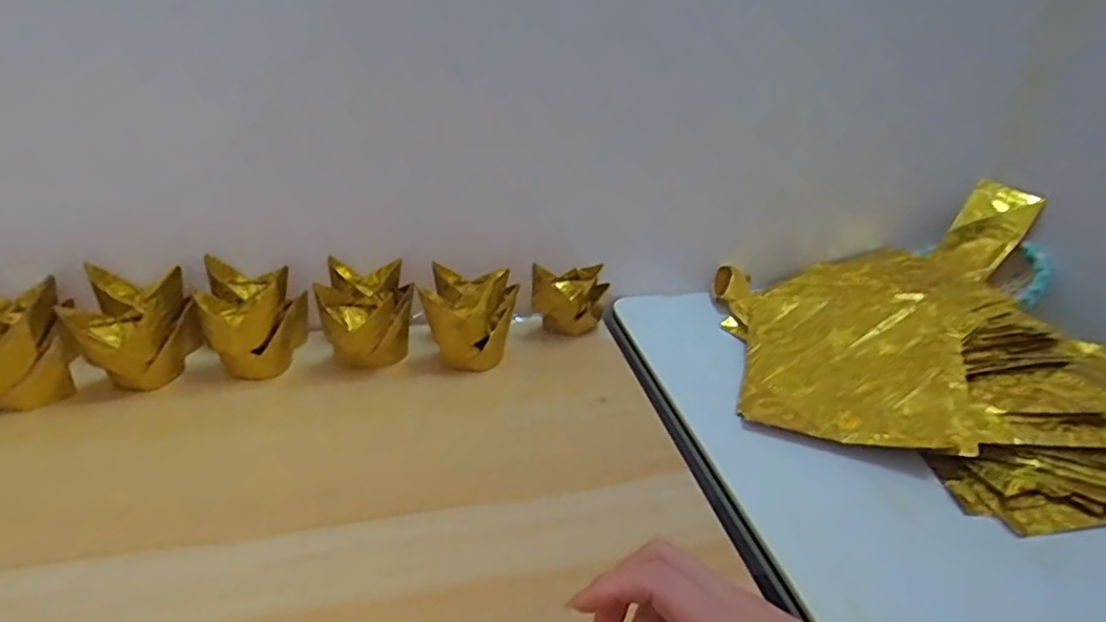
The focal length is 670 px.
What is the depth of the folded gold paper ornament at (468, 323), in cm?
52.5
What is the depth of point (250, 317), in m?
0.46
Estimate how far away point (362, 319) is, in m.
0.48
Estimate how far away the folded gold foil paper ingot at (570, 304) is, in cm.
55.6
